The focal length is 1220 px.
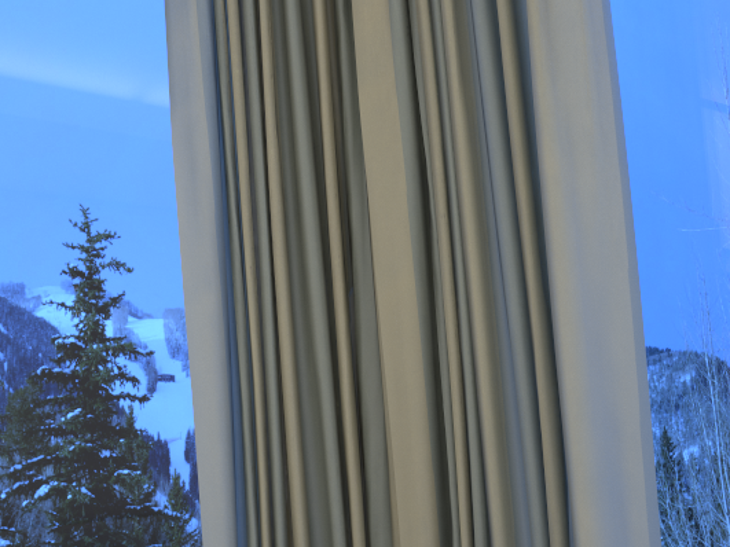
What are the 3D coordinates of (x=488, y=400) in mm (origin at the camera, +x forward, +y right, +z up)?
(1389, 137, -143)

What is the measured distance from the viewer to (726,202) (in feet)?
4.41

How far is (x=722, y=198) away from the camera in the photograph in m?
1.35

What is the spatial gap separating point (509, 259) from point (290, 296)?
29 cm

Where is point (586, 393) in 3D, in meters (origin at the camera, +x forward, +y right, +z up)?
(1.29, 0.23, -0.12)

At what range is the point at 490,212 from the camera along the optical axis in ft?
4.71

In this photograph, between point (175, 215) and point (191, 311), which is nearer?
point (191, 311)

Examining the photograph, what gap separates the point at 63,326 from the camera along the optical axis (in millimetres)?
1620

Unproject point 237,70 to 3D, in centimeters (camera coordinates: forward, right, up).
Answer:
(156, -16, 26)

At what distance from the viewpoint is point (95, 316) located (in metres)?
1.62

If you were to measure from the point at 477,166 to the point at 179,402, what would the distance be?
0.51 meters

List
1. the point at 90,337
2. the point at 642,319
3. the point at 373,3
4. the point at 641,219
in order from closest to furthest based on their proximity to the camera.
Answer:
the point at 642,319 → the point at 641,219 → the point at 373,3 → the point at 90,337

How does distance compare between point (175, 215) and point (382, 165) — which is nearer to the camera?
point (382, 165)

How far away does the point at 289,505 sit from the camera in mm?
1515

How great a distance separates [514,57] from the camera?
55.1 inches

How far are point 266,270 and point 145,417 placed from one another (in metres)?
0.27

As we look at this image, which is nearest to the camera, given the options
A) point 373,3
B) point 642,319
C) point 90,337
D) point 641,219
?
point 642,319

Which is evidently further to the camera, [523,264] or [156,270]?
[156,270]

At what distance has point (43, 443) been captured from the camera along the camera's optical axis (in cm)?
160

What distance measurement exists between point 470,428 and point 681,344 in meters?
0.25

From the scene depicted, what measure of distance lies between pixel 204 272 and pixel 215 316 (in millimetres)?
57

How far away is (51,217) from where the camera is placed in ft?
5.38

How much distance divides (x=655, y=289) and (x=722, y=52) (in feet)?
0.87
